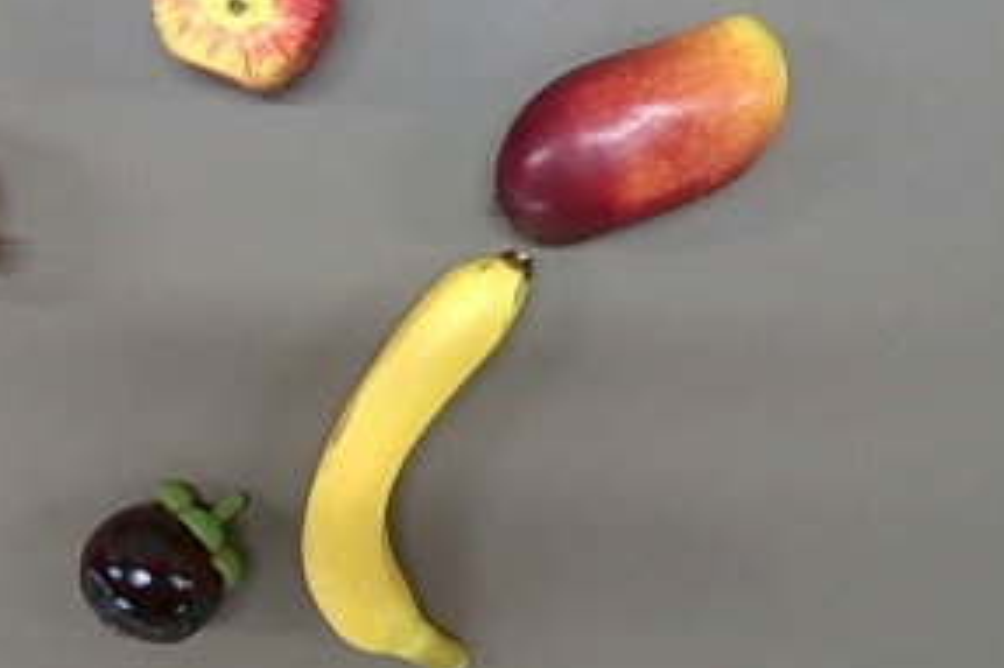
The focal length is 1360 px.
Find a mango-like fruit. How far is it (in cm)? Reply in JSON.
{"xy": [659, 124], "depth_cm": 49.9}
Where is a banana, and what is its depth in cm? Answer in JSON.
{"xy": [355, 578], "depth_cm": 56.4}
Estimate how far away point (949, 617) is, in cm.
59.0
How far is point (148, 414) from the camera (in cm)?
59.2
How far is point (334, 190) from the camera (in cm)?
56.7
